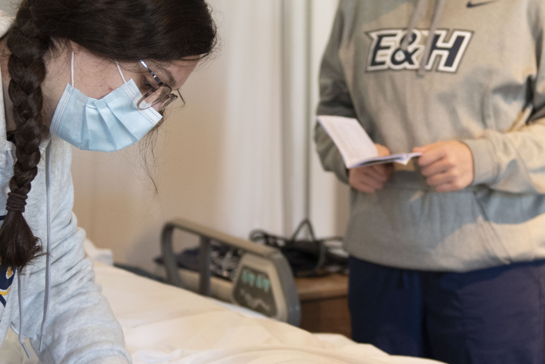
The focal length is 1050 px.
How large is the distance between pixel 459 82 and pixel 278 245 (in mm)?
1150

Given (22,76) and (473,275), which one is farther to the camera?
(473,275)

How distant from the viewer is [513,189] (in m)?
2.10

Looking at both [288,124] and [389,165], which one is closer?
[389,165]

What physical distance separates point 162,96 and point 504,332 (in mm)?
1091

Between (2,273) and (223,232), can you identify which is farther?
(223,232)

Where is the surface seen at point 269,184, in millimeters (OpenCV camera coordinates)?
(-7, 7, 3361)

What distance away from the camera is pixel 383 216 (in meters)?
2.26

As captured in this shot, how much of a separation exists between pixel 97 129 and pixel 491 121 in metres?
1.08

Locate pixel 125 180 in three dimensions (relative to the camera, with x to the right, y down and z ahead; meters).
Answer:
(-0.43, 0.00, 3.17)

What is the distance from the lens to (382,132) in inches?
90.9

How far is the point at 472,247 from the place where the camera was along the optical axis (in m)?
2.13

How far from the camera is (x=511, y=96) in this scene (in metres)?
2.19

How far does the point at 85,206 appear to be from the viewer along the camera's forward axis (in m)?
3.11

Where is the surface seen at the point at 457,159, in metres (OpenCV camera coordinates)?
(0.36, -0.04, 2.02)

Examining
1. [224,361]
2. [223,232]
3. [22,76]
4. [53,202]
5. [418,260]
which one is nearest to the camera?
[22,76]

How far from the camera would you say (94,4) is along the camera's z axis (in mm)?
1239

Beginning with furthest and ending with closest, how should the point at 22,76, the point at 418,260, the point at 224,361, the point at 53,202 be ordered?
the point at 418,260, the point at 224,361, the point at 53,202, the point at 22,76

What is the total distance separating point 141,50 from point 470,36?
110 centimetres

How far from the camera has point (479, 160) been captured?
6.69 ft

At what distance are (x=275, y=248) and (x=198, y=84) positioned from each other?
0.73 meters

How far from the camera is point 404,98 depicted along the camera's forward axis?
2.25 meters

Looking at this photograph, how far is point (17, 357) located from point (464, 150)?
3.04 ft
